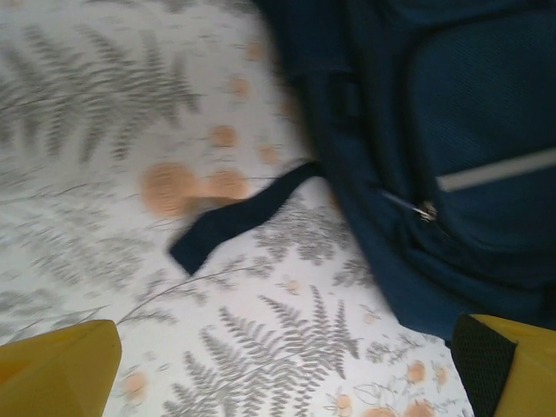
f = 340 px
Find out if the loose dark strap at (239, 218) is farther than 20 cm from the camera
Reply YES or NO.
YES

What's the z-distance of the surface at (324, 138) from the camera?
24.5 cm

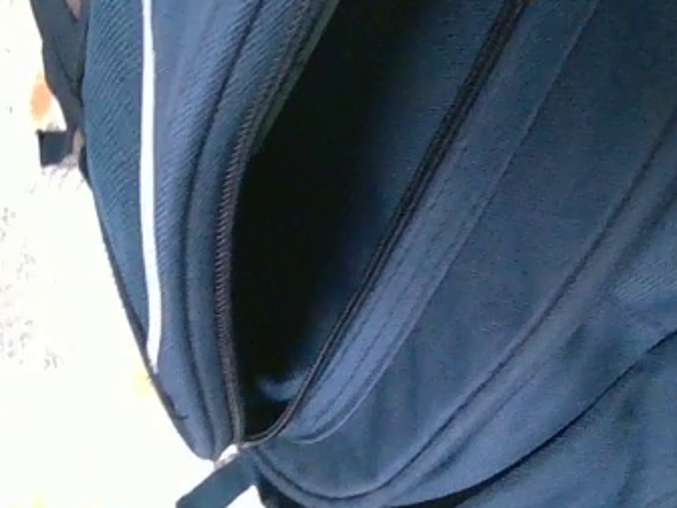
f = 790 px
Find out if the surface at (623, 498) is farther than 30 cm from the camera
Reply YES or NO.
NO

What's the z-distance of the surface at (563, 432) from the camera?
16.3 cm

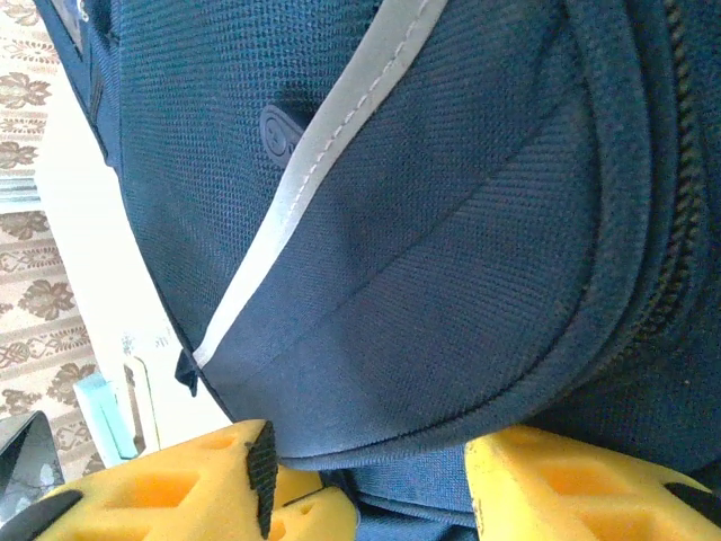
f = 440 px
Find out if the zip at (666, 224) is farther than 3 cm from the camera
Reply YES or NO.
YES

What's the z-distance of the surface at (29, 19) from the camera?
46.8 cm

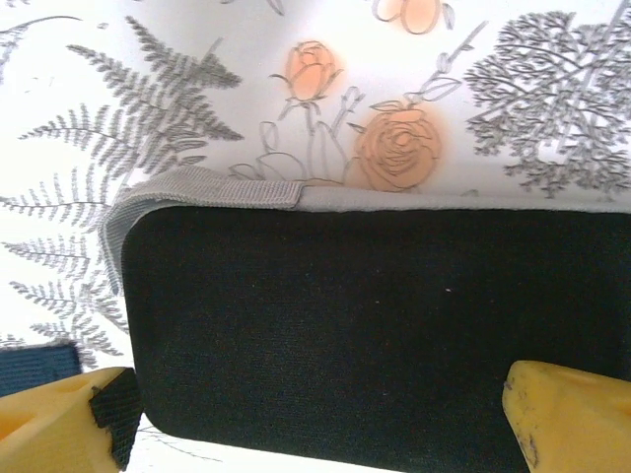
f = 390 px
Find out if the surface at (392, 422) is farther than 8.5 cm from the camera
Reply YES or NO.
YES

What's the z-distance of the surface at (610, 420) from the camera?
6.3 cm

